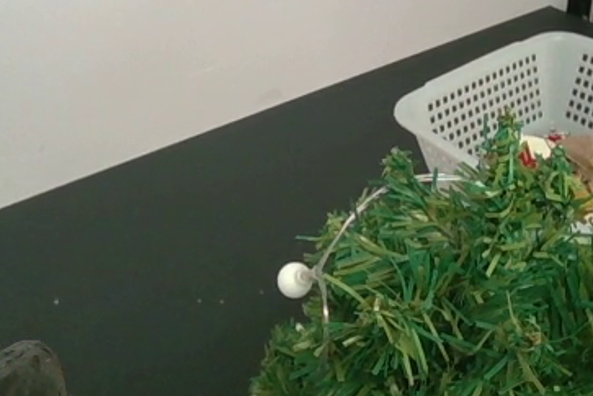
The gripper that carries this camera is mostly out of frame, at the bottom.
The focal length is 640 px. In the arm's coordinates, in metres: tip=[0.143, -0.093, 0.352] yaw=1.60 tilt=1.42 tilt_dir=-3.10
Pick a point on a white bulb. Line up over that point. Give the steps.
White bulb: at (296, 275)
Going straight down, the gripper lands: below the image
Gap right in the image ~ -0.039 m
Gap up in the image ~ 0.142 m
Image right, in the arm's axes = (cos(yaw), sin(yaw)) = (cos(1.60), sin(1.60)) = (-0.029, 1.000)
Image up, in the arm's axes = (-sin(yaw), cos(yaw)) = (-1.000, -0.029)
Move = gap right * image right + gap up * image up = -0.039 * (-0.029, 1.000) + 0.142 * (-1.000, -0.029) = (-0.141, -0.043) m
Goal = tip + move = (0.143, -0.093) + (-0.141, -0.043) = (0.002, -0.136) m
Distance to move = sqrt((-0.141)**2 + (-0.043)**2) = 0.147 m
Lined up before the move (within 0.02 m)? 0.147 >= 0.02, so no
